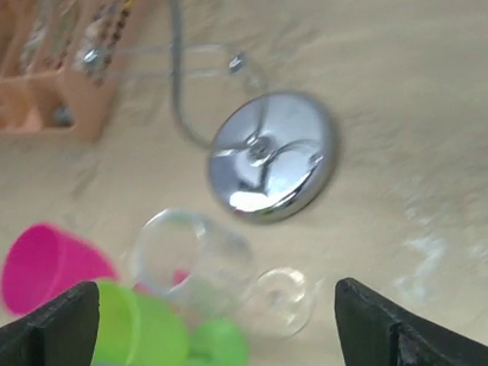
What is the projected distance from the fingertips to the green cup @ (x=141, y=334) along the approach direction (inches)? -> Approx. 2.7 inches.
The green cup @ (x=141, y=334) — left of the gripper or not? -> Yes.
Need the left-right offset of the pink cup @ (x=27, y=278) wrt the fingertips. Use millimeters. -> Left 179 millimeters.
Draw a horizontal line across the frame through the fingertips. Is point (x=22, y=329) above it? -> No.
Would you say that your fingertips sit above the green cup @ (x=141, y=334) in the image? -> Yes.
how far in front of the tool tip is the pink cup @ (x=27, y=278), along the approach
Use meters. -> Approx. 0.162 meters.
